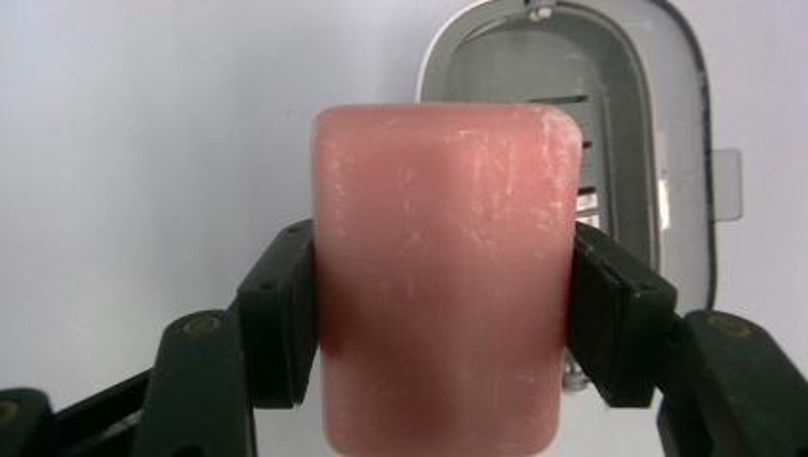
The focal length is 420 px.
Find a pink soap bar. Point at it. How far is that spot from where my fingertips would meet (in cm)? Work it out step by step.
Where the fingertips would meet: pixel (436, 252), depth ≈ 11.2 cm
Pink soap bar: pixel (444, 179), depth ≈ 7.6 cm
Forward = object depth - fingertip depth = 7.6 - 11.2 = -3.6 cm
Right of the fingertips ≈ -0.1 cm
Down from the fingertips ≈ -1.5 cm
Total distance = √(forward² + right² + down²) = √((-3.6)² + (-0.1)² + (-1.5)²) = 3.9 cm
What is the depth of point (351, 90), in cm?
17.2
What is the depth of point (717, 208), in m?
0.181
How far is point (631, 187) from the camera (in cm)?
14.6
